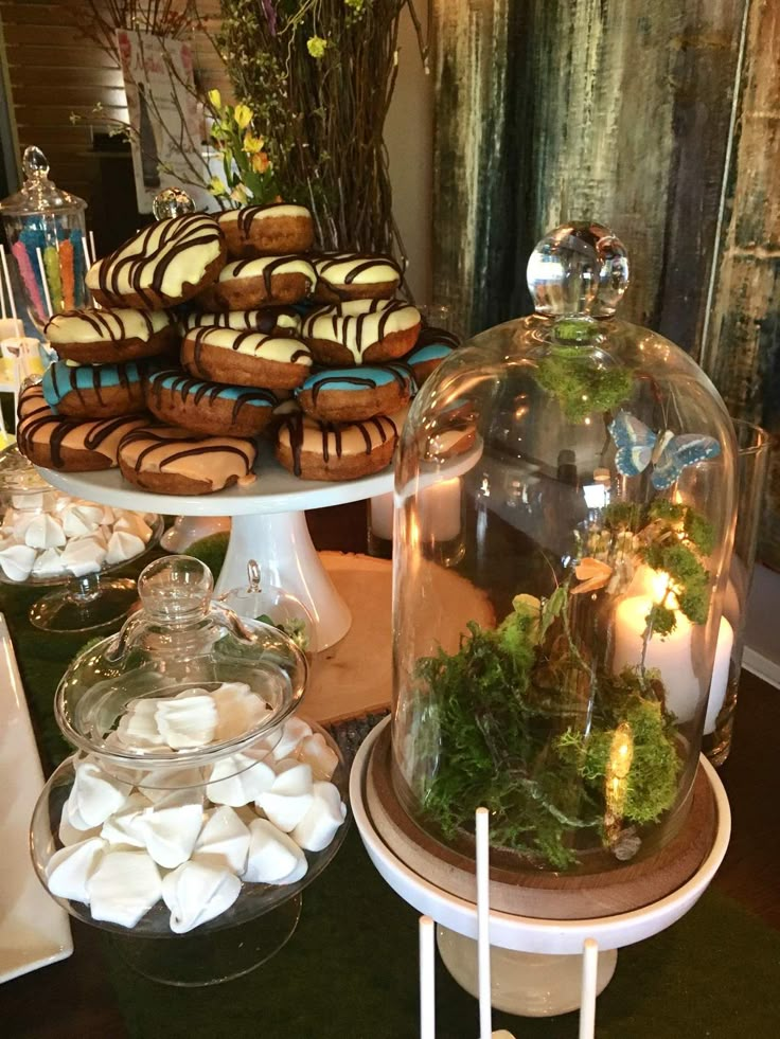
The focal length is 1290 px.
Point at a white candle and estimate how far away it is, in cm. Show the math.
Position in the image: (659, 654)
Edge pixels: (621, 603), (696, 706)
Size in pixels = √((696 - 621)² + (706 - 603)²) = 127 px
Actual size ≈ 7.0 cm
Depth = focal length · actual size / size in pixels = 1290 · 7.0 / 127 = 71.1 cm
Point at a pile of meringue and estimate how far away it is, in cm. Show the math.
Position in the image: (195, 817)
Edge pixels: (47, 876), (337, 757)
Size in pixels = √((337 - 47)² + (876 - 757)²) = 313 px
Actual size ≈ 15.9 cm
Depth = focal length · actual size / size in pixels = 1290 · 15.9 / 313 = 65.5 cm
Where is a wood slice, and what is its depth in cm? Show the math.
Position in the image: (541, 884)
Edge pixels: (382, 837), (690, 875)
Size in pixels = √((690 - 382)² + (875 - 837)²) = 310 px
Actual size ≈ 14.4 cm
Depth = focal length · actual size / size in pixels = 1290 · 14.4 / 310 = 59.9 cm
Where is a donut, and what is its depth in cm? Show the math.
Position in the image: (160, 264)
Edge pixels: (92, 294), (224, 236)
Size in pixels = √((224 - 92)² + (294 - 236)²) = 144 px
Actual size ≈ 9.2 cm
Depth = focal length · actual size / size in pixels = 1290 · 9.2 / 144 = 82.4 cm
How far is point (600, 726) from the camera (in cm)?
65.8
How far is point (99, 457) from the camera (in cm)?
83.7
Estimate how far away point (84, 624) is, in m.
1.023
